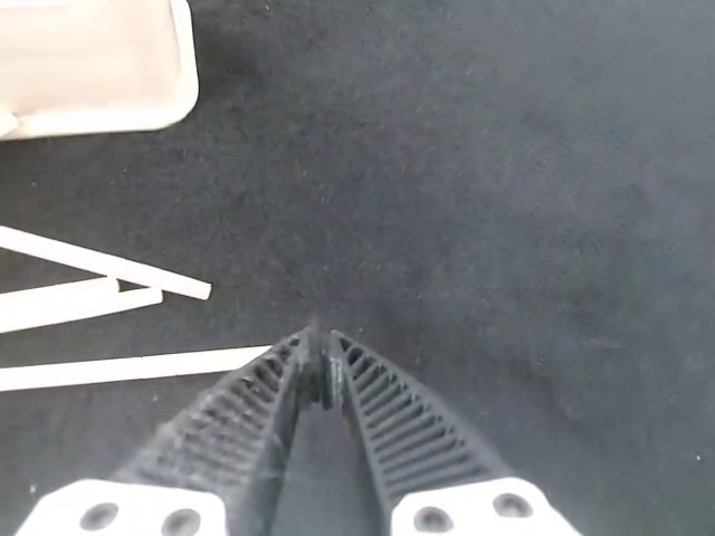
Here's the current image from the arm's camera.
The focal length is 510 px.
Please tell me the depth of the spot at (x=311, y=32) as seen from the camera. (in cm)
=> 20.5
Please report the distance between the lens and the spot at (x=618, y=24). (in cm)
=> 21.7
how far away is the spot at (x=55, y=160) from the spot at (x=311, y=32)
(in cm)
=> 10.7
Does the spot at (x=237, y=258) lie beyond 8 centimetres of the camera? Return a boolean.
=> True
